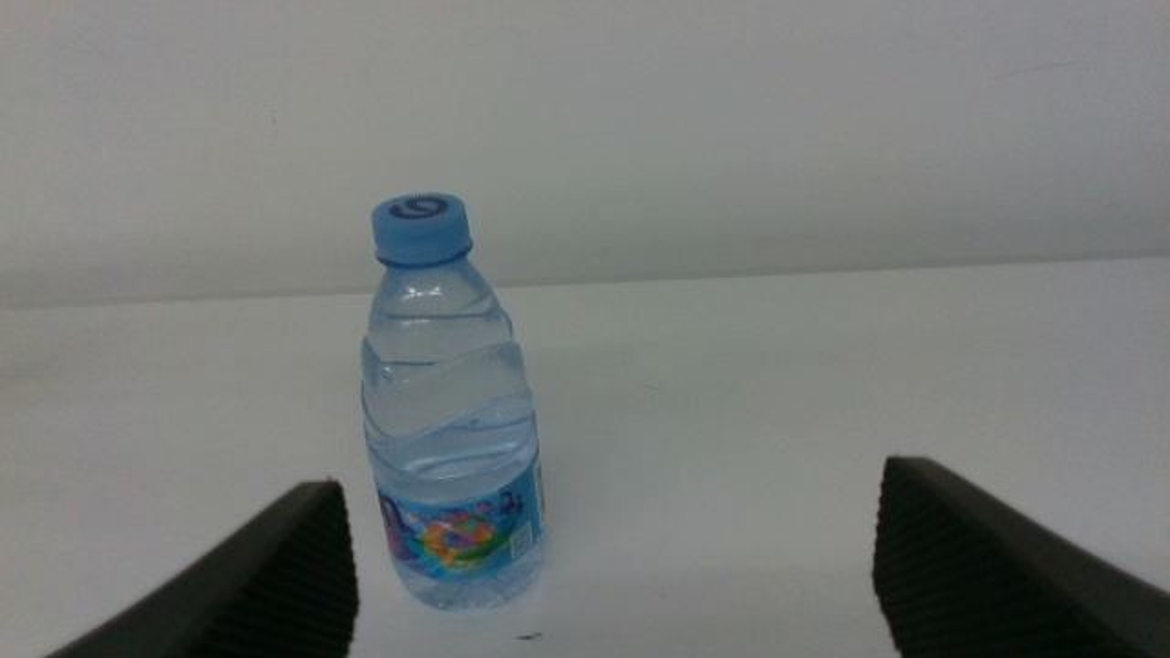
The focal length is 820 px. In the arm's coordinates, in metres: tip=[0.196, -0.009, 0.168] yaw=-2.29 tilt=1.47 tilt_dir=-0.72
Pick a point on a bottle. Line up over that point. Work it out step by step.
Bottle: at (452, 448)
Where the gripper would land: below the image
Gap right in the image ≈ -0.054 m
Gap up in the image ≈ 0.152 m
Image right, in the arm's axes = (cos(yaw), sin(yaw)) = (cos(-2.29), sin(-2.29)) = (-0.659, -0.752)
Image up, in the arm's axes = (-sin(yaw), cos(yaw)) = (0.752, -0.659)
Move = gap right * image right + gap up * image up = -0.054 * (-0.659, -0.752) + 0.152 * (0.752, -0.659) = (0.150, -0.060) m
Target = tip + move = (0.196, -0.009) + (0.150, -0.060) = (0.346, -0.069) m
Distance to move = sqrt(0.150^2 + (-0.060)^2) = 0.162 m
Already lined up (within 0.02 m)? 0.162 >= 0.02, so no
